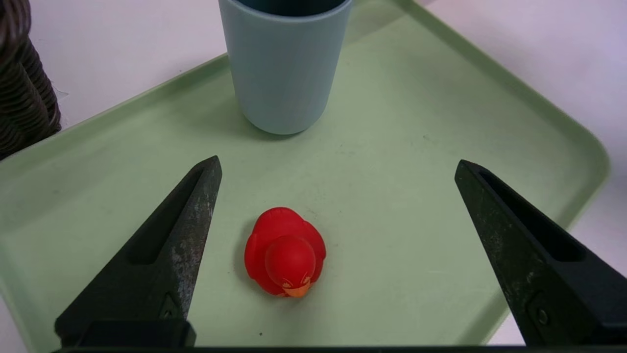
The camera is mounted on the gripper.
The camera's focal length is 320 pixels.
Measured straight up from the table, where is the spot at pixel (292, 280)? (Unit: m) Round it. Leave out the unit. 0.04
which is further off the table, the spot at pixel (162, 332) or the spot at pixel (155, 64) spot at pixel (162, 332)
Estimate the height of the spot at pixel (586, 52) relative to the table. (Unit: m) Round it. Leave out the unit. 0.00
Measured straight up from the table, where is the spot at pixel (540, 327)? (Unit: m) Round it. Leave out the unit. 0.12
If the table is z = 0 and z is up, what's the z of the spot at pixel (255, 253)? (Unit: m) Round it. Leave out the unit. 0.02
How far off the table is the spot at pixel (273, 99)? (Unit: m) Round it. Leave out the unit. 0.05
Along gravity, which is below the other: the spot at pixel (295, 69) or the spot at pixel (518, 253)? spot at pixel (295, 69)
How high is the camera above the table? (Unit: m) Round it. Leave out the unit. 0.20
